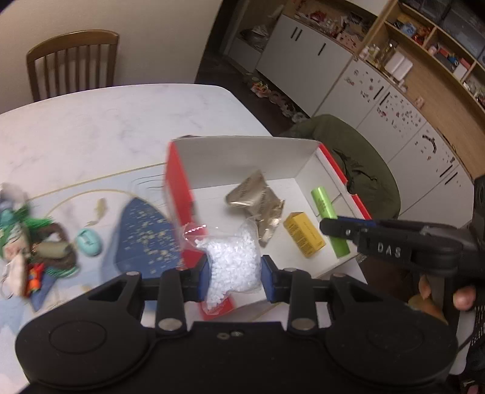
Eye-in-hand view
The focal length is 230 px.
<question>How far would I have to move to get from the white cardboard box at column 204, row 167 to the yellow carton at column 307, row 237 in a straight line? Give it in inches.</question>
<answer>7.5 in</answer>
<question>narrower than 0.71 in, the yellow carton at column 307, row 237?</question>
<answer>No</answer>
<question>For this image, determine the depth of the white cardboard box at column 204, row 167. Give it in inches.</question>
<answer>12.7 in</answer>
<question>How long is the yellow carton at column 307, row 237 please? Give it in inches.</question>
<answer>2.9 in</answer>
<question>Depth reading at the yellow carton at column 307, row 237? Give it in inches.</question>
<answer>13.4 in</answer>
